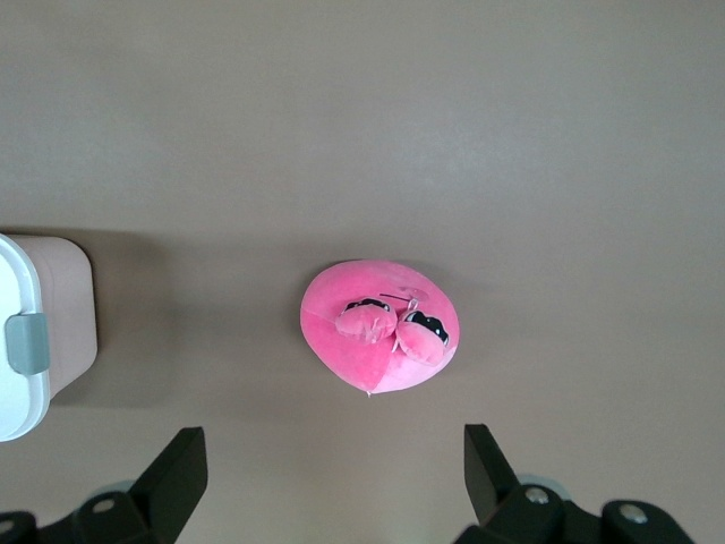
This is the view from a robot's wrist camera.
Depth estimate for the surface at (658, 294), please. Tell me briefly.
Roughly 22.7 in.
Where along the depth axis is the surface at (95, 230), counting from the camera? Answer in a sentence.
It's about 23.3 in away.
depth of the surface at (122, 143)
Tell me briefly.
22.4 in or so.
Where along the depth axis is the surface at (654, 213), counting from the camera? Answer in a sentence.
The surface at (654, 213) sits about 22.0 in away.
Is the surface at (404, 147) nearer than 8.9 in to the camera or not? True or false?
False
